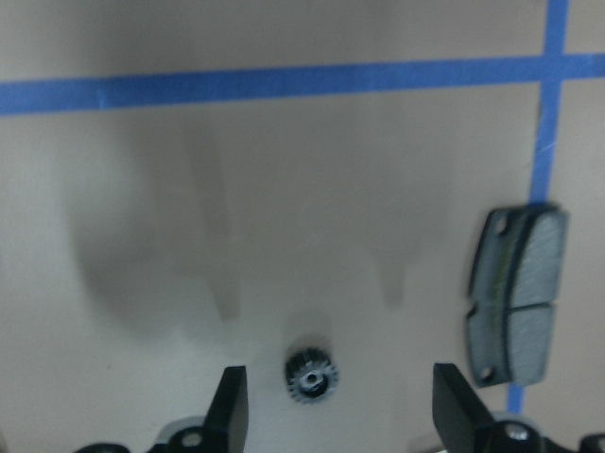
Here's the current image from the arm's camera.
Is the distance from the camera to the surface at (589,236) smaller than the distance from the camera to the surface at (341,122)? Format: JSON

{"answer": false}

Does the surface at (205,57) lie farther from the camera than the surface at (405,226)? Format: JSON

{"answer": false}

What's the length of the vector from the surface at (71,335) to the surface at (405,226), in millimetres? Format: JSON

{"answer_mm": 141}

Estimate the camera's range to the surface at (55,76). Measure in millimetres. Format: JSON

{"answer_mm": 140}

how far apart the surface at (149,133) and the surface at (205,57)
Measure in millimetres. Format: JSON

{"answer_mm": 32}

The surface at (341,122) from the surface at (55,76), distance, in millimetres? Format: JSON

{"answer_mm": 97}

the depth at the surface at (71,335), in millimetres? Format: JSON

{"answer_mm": 170}

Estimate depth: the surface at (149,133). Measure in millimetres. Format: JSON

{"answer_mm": 152}

